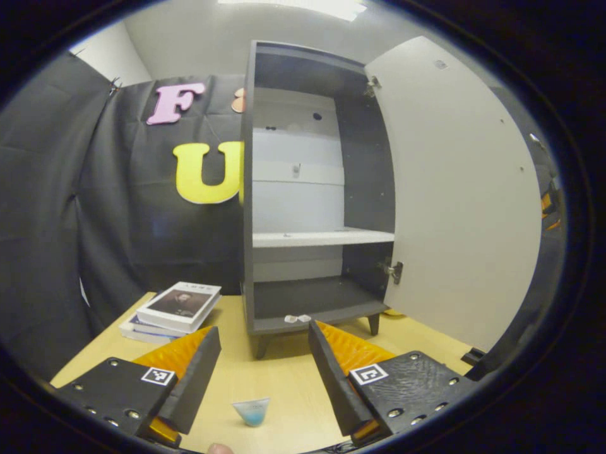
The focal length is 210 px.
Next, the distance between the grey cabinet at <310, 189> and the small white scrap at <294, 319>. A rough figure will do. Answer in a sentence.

In the real scene, the grey cabinet at <310, 189> and the small white scrap at <294, 319> are separated by 49 cm, point to point.

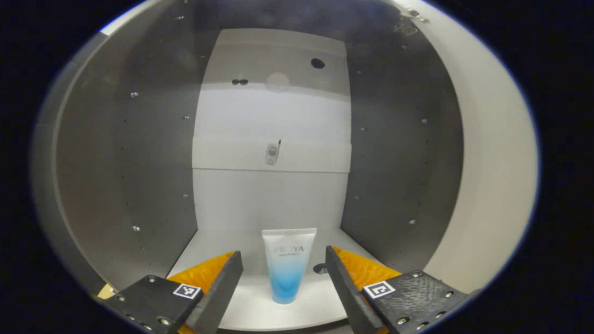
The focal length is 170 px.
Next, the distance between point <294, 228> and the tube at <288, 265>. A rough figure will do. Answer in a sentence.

In the real scene, point <294, 228> and the tube at <288, 265> are separated by 26 cm, point to point.

